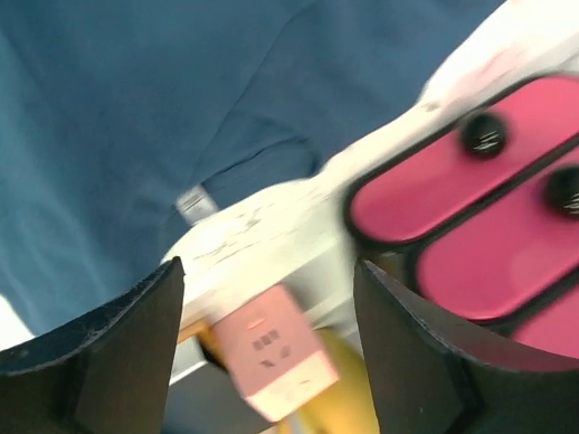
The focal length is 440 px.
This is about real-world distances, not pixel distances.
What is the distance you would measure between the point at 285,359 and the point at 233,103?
163 millimetres

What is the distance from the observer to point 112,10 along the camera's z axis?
0.496 ft

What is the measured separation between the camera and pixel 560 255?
8.69 inches

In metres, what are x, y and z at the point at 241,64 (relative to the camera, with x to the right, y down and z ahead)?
(-0.021, -0.068, 0.192)

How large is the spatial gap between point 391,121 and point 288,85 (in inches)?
3.21

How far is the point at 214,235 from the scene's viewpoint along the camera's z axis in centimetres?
25.1

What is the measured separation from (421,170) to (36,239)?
217 millimetres

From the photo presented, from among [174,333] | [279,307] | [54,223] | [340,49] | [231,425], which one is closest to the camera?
[174,333]

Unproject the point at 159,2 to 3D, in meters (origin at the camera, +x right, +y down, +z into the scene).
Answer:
(-0.048, -0.080, 0.159)

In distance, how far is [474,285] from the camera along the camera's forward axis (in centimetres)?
22.1

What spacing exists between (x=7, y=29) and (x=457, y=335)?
16.0cm

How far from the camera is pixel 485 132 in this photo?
0.26m

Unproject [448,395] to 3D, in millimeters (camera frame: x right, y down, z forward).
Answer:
(26, 29, 73)

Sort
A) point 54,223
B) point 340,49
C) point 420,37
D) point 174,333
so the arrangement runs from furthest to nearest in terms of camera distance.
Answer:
1. point 420,37
2. point 340,49
3. point 54,223
4. point 174,333

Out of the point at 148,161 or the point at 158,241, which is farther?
the point at 158,241

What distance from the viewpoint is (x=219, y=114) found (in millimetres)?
200

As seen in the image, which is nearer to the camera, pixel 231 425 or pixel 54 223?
pixel 54 223

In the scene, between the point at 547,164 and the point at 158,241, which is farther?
the point at 547,164

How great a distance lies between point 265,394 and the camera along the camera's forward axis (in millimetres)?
276

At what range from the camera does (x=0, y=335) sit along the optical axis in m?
0.22

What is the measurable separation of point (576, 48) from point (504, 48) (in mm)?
85

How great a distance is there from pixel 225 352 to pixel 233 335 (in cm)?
1.3

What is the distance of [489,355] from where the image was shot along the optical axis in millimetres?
74
